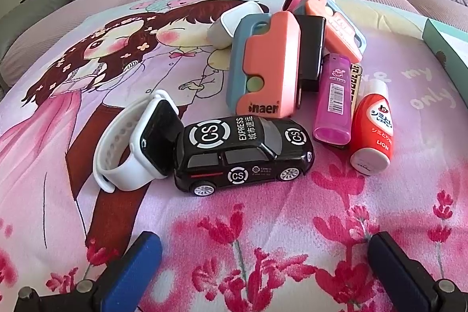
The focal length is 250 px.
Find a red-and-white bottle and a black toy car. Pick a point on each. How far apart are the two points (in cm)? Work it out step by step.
Red-and-white bottle: pixel (371, 128), depth ≈ 12.3 cm
Black toy car: pixel (239, 150), depth ≈ 10.7 cm
Gap across the image ≈ 7.1 cm
Depth gap = 12.3 - 10.7 = 1.6 cm
Straight-line distance = sqrt(gap across the image^2 + depth gap^2) = sqrt(7.1^2 + 1.6^2) = 7.3 cm
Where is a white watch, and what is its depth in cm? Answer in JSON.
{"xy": [148, 126], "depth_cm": 11.0}
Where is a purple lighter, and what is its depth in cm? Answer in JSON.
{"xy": [331, 126], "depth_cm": 11.6}
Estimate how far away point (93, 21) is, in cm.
31.0
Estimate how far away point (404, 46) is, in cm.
22.2
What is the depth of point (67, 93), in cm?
17.8
